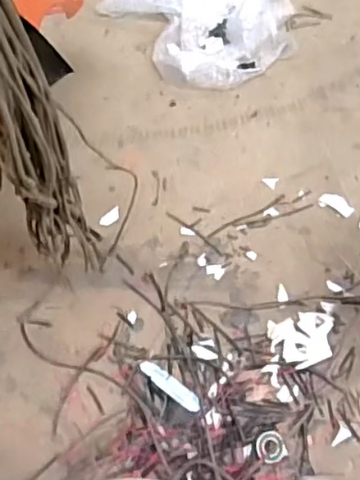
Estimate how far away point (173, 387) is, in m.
0.769
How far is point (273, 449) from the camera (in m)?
0.744
